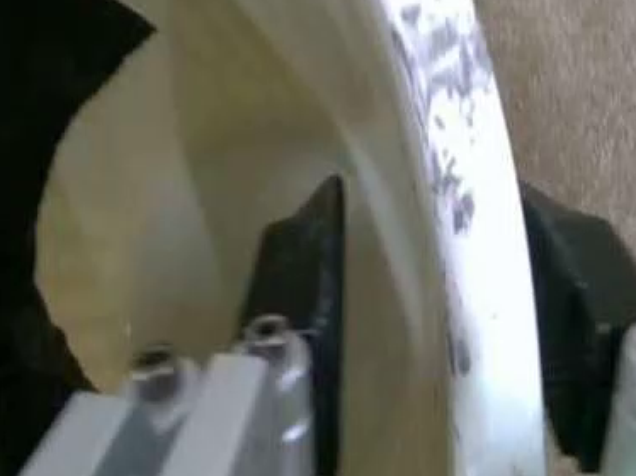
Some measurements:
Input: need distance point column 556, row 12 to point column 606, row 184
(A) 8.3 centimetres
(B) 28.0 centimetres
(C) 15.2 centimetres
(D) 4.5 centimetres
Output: (A) 8.3 centimetres
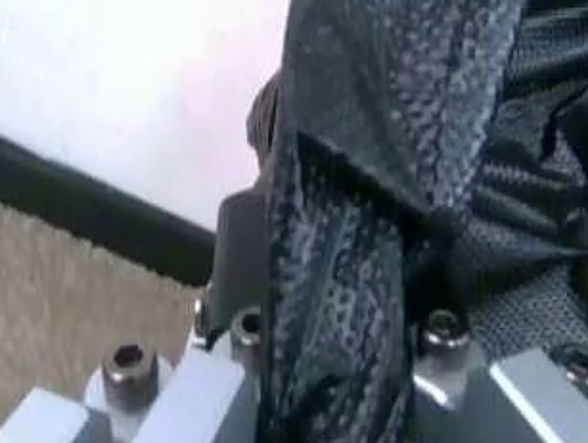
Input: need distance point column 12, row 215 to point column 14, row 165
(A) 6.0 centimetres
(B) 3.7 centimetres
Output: (B) 3.7 centimetres
